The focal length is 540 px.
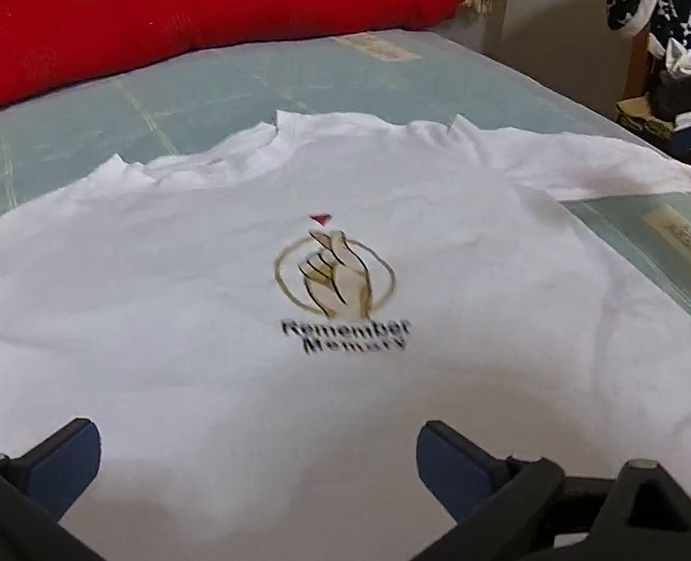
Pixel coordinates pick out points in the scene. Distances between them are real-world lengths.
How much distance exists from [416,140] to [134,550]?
0.432 metres

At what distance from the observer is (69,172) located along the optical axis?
0.440 metres

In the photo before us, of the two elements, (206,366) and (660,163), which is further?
(660,163)

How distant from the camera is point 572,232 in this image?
42.3cm

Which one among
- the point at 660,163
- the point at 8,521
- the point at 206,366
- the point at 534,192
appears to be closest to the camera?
the point at 8,521

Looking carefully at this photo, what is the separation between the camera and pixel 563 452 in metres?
0.261

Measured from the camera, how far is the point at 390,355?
11.71 inches

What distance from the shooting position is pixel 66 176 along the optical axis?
0.436 meters

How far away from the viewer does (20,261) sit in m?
0.327

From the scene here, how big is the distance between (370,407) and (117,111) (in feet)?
1.509

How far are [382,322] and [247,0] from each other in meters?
0.609

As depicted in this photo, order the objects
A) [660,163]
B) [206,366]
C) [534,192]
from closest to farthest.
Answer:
[206,366] < [534,192] < [660,163]

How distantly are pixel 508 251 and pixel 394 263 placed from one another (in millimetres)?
92

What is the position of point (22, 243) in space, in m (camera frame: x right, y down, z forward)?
(-0.234, -0.029, 0.345)

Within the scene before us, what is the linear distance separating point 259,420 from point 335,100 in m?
0.440

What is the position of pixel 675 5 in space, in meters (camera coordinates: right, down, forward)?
(0.806, -0.640, 0.979)

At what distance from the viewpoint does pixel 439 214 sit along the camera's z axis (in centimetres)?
41.2

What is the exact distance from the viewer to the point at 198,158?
45.2cm

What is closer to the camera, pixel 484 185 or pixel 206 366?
pixel 206 366

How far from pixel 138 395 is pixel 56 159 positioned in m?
0.319

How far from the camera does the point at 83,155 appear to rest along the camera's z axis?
0.466 meters

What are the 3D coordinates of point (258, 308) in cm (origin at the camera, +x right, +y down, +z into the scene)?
(-5.1, 1.6, 31.4)
